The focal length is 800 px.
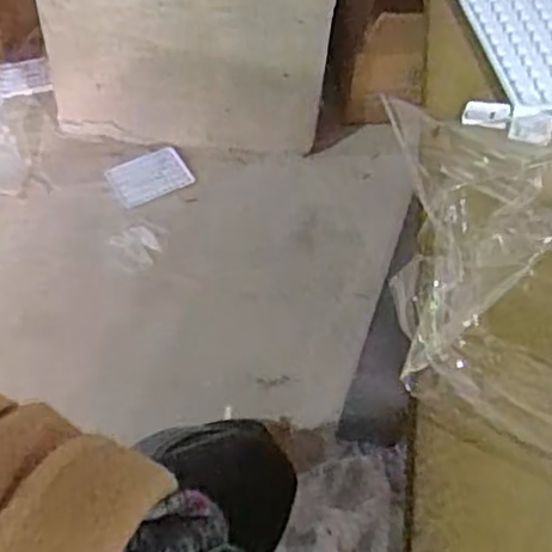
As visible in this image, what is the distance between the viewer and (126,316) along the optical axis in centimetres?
122.0

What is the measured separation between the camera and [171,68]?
121.4 centimetres

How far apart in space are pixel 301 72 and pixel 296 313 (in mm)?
367

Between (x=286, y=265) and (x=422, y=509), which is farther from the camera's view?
(x=286, y=265)

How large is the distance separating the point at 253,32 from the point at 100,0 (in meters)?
0.226

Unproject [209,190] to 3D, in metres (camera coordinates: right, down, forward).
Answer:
(-0.111, -0.143, 1.323)

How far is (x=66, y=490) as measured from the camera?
248 millimetres

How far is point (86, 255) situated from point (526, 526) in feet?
3.243

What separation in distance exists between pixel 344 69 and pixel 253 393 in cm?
52.4

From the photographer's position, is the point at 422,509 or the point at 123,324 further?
the point at 123,324

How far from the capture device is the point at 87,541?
9.41 inches

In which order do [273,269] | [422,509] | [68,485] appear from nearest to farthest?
1. [68,485]
2. [422,509]
3. [273,269]

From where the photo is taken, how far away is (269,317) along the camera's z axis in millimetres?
1205

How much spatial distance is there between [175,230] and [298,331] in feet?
0.877

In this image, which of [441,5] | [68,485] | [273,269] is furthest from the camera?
[273,269]

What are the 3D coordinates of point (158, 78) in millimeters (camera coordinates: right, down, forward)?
(-186, -313, 1236)

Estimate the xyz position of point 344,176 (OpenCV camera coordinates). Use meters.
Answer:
(0.118, -0.172, 1.359)

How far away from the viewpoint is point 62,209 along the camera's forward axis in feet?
4.257

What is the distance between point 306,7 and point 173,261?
0.436 meters

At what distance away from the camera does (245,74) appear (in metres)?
1.215

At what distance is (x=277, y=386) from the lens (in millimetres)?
1155

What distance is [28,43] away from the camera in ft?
4.611
